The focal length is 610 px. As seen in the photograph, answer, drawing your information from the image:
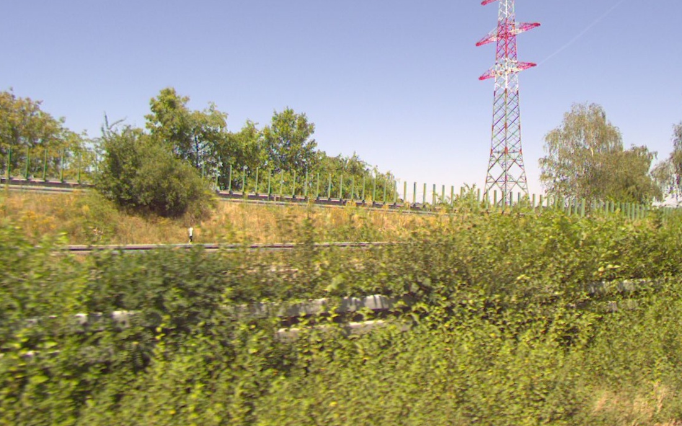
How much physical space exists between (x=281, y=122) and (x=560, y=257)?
35797mm

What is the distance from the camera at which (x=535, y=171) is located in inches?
2139

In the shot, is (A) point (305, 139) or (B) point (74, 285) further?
(A) point (305, 139)

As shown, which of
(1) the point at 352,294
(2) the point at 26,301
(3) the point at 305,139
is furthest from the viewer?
(3) the point at 305,139

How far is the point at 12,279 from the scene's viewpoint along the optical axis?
3.76 m

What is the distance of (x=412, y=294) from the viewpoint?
476 cm

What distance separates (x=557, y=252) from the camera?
6057 mm

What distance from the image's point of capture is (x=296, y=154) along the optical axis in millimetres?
40208

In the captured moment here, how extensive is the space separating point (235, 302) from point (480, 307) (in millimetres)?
1748

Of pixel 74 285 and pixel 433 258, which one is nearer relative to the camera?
pixel 74 285

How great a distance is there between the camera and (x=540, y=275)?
5.13 m

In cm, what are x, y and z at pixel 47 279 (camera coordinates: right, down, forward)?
(-181, 40, 386)

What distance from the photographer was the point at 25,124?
3359 centimetres

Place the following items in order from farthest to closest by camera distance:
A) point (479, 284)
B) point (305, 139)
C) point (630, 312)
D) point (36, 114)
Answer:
point (305, 139) → point (36, 114) → point (630, 312) → point (479, 284)

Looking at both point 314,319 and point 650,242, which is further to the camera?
point 650,242

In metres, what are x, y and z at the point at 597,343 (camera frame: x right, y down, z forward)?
(1.94, 0.95, 4.56)

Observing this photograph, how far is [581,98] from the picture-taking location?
53.4 m

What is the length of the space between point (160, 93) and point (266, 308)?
33681 mm

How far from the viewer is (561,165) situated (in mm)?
52402

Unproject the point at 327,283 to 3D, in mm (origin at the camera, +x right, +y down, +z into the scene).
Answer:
(-104, 508, 4606)

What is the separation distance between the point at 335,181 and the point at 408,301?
3587 centimetres

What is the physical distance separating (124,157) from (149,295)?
23951mm

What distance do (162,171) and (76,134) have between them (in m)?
13.5
